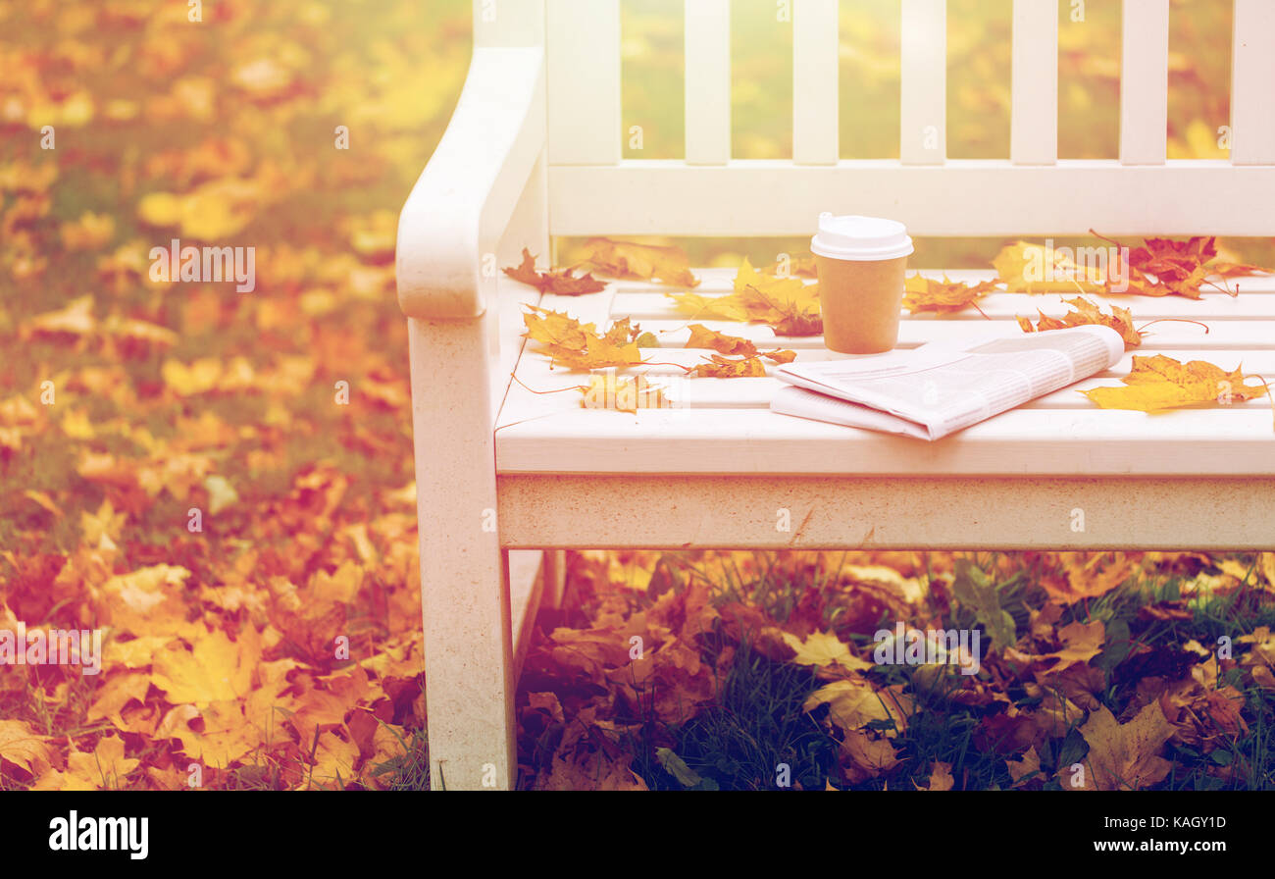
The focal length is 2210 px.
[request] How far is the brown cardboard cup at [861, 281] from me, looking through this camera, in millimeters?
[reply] ~1929mm
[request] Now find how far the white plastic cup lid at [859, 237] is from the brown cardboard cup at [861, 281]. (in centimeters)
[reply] ~3.8cm
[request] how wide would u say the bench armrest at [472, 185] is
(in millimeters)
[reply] ~79mm
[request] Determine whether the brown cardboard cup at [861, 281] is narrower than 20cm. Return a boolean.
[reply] true
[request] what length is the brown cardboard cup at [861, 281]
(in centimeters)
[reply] ~12.2cm
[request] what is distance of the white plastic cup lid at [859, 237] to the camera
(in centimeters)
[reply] ~193.3cm
